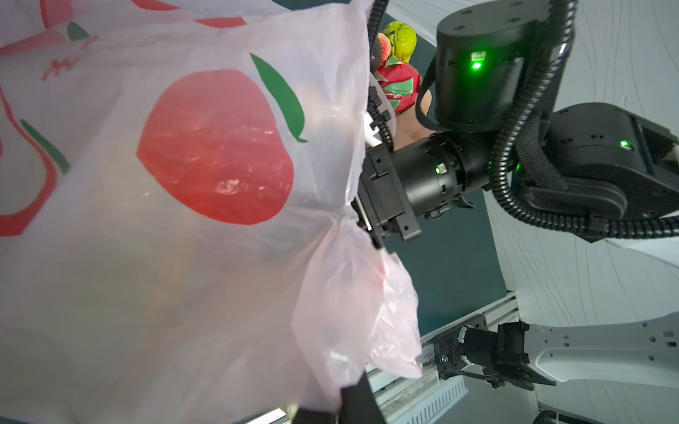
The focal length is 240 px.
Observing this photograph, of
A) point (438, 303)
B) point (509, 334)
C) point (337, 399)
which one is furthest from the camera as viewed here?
point (438, 303)

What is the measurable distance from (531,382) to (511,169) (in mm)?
410

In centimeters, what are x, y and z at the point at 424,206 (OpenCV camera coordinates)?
(6.4, 0.0, 17.1)

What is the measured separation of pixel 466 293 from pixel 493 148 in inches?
19.82

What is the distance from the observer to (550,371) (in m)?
0.34

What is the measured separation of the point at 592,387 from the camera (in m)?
0.57

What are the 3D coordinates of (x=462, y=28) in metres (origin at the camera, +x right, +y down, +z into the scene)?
(0.072, -0.095, 0.135)

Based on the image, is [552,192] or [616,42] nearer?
[552,192]

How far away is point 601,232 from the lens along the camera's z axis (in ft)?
0.46

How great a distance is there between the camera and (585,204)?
0.467 ft

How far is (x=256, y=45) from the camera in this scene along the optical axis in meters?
0.10

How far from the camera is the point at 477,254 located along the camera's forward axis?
616mm

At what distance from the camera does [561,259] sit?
0.60 m

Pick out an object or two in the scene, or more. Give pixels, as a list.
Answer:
- plastic bag (191, 279)

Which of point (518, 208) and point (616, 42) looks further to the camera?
point (616, 42)

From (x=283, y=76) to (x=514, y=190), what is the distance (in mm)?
159

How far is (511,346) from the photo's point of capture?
0.39m

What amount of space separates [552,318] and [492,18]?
0.79 m
